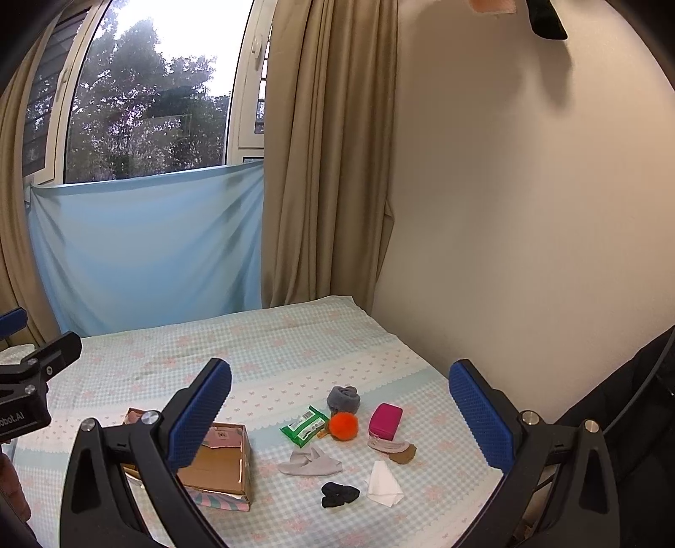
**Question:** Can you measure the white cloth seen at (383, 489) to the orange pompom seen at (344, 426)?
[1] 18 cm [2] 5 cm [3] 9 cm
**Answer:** [1] 18 cm

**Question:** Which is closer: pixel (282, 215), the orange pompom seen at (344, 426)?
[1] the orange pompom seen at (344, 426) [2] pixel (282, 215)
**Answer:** [1] the orange pompom seen at (344, 426)

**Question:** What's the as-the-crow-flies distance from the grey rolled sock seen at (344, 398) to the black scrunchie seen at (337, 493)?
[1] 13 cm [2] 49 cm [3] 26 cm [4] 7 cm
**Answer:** [3] 26 cm

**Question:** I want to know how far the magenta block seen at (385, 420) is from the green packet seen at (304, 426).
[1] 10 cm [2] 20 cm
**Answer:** [2] 20 cm

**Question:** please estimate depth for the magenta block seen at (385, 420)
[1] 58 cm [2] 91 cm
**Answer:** [1] 58 cm

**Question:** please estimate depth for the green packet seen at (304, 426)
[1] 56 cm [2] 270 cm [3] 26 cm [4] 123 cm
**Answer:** [1] 56 cm

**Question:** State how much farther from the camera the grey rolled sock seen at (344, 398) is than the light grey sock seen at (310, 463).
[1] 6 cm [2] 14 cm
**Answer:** [2] 14 cm

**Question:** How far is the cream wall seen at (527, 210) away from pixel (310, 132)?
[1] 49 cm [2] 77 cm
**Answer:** [2] 77 cm

